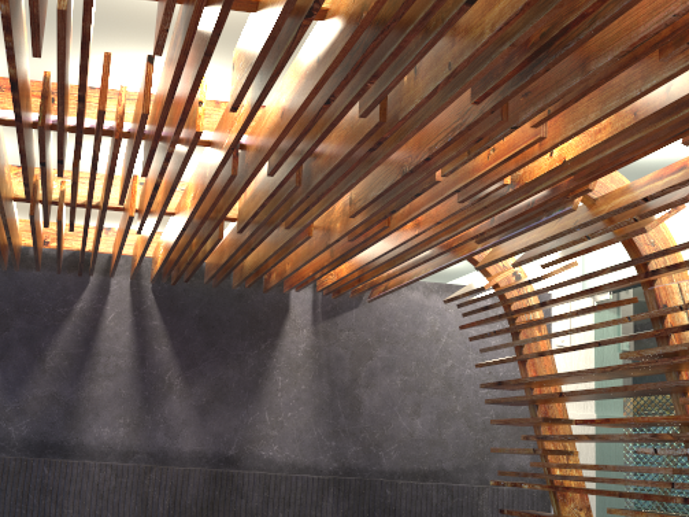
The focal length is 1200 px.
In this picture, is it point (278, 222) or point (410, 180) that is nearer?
point (410, 180)

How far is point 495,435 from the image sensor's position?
8.50 metres

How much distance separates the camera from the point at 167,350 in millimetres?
8072

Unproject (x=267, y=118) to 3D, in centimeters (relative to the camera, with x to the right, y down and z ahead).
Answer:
(-28, -51, 438)

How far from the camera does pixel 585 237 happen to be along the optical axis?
5253 millimetres

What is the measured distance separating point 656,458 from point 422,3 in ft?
17.7

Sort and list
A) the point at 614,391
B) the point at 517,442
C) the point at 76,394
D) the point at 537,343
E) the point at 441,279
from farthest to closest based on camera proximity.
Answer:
1. the point at 441,279
2. the point at 517,442
3. the point at 76,394
4. the point at 537,343
5. the point at 614,391

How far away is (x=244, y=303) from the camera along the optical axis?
823 cm

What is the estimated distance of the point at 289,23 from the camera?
125 inches

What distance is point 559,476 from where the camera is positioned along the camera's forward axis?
6.23 metres

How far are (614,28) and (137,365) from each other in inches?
214

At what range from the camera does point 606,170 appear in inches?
175

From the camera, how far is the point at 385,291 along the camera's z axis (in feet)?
25.9

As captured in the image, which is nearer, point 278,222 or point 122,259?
point 278,222

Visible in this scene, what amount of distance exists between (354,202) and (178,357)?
304 centimetres

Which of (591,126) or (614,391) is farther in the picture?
(614,391)

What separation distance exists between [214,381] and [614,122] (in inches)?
185

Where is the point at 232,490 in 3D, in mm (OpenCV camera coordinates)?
(-737, 1493, 8017)

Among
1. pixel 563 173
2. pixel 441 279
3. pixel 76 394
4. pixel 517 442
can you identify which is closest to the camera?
pixel 563 173

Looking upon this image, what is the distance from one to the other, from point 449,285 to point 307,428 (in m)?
1.42

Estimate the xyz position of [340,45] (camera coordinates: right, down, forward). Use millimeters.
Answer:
(-10, -569, 3186)

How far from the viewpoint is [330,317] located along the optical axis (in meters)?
8.36

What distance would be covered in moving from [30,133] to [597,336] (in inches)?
198
